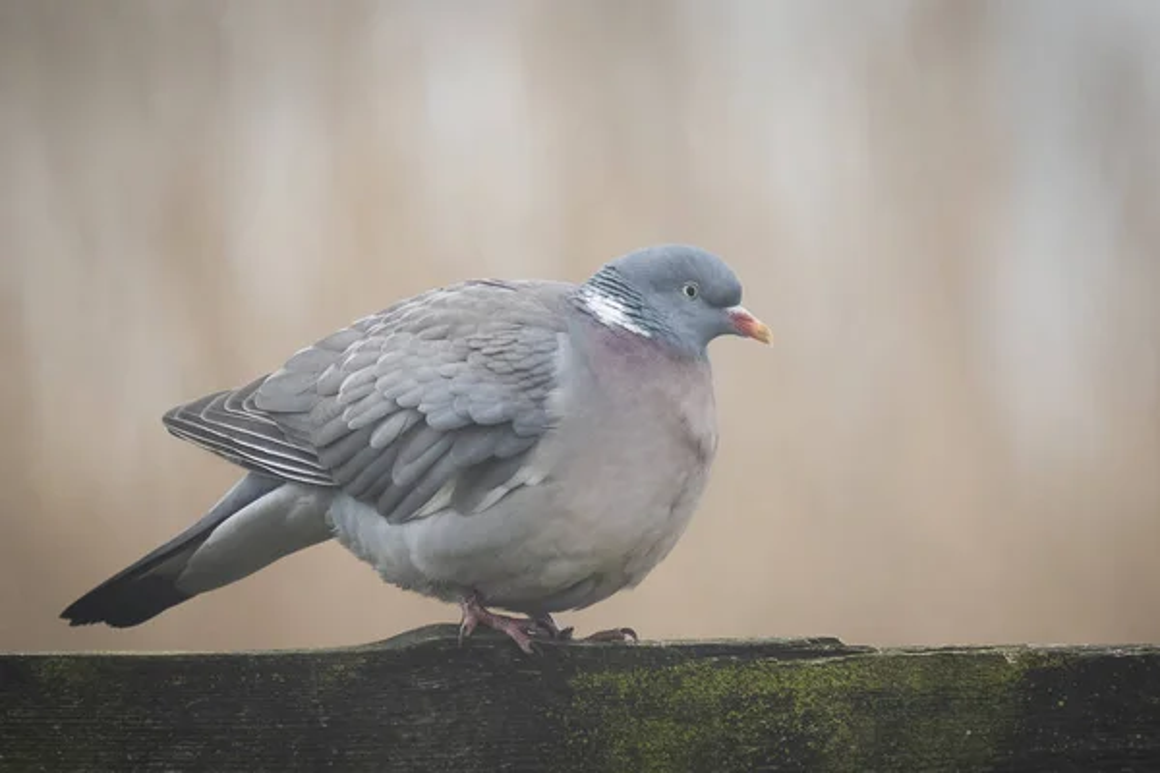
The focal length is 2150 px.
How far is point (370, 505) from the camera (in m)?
1.131
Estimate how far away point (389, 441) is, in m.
1.135
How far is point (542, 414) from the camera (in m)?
1.103
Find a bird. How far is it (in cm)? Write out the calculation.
Location: (472, 447)
Opposite edges: (60, 615), (768, 343)
Apparent span = √((768 − 60)² + (615 − 343)²) = 758 px
Actual span ≈ 40.0 cm
Distance = focal length × actual span / apparent span = 2150 × 40.0 / 758 = 113.5 cm
